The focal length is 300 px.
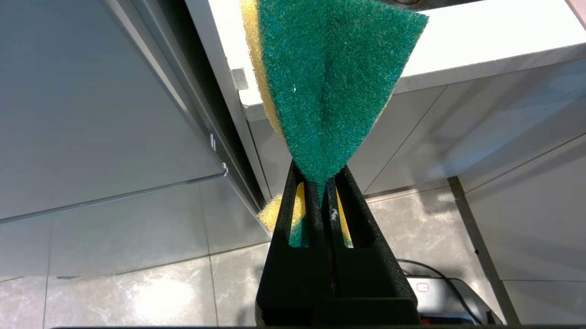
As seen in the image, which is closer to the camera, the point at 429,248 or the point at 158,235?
the point at 158,235

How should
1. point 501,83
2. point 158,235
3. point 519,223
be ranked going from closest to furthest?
point 501,83, point 158,235, point 519,223

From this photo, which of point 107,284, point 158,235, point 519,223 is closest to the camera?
point 158,235

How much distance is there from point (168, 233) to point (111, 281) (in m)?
0.632

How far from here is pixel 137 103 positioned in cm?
23.2

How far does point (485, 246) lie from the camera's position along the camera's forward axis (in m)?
1.031

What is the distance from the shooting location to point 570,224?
68.3cm

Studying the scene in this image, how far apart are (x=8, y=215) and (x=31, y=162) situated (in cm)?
16.6

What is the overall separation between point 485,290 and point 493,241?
0.656 ft

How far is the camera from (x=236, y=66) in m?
0.323

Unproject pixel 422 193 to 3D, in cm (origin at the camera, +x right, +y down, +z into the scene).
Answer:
(52.8, 10.5, 121.4)

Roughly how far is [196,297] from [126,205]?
0.736m

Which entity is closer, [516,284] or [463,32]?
[463,32]

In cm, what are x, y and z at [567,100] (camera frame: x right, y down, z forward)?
(55.6, -13.5, 59.8)

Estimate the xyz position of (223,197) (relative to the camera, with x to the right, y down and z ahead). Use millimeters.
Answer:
(-114, 48, 483)

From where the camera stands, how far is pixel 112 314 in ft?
3.332

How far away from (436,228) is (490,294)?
278mm

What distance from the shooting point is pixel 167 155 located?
0.314 meters

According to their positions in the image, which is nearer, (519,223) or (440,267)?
(519,223)

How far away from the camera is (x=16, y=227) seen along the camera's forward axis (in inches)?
16.48

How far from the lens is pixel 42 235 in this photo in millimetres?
472

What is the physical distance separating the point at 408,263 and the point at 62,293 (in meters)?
1.249

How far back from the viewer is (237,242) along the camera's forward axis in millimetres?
931
